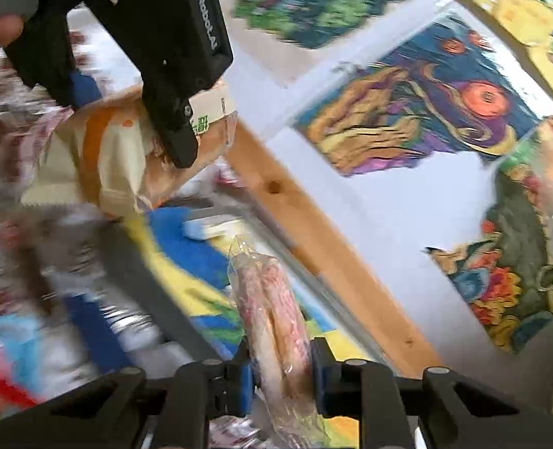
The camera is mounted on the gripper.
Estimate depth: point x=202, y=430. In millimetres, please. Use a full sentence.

The image puts point x=202, y=430 at a depth of 61 mm.

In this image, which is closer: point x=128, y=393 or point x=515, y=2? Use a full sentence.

Comparing point x=128, y=393 and point x=515, y=2, the smaller distance from the camera belongs to point x=128, y=393.

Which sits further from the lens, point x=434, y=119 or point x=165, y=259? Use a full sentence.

Of point x=165, y=259 and point x=434, y=119, the one farther from the camera is point x=434, y=119.

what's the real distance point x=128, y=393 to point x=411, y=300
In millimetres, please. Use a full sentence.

Measured in 3D, the distance from point x=128, y=393 to point x=411, y=300 is 532 mm.

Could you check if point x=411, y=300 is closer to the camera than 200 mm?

No

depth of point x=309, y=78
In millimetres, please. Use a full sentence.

Along the camera's viewing axis, point x=309, y=78 is 596 mm out.

